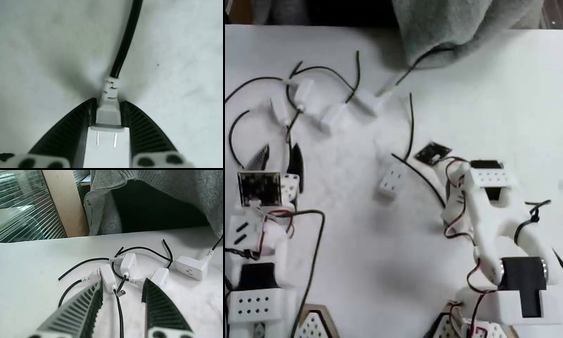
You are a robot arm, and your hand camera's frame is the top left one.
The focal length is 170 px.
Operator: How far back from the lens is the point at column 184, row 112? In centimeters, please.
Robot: 13.1 centimeters
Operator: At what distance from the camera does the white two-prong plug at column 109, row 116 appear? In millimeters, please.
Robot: 122 millimeters
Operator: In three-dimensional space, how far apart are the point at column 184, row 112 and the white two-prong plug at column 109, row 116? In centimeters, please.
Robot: 5.7 centimeters
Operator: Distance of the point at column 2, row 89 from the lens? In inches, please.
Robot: 5.0 inches
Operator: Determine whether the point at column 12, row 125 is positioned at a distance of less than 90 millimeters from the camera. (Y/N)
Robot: N
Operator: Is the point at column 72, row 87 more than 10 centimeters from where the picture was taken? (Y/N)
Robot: Y
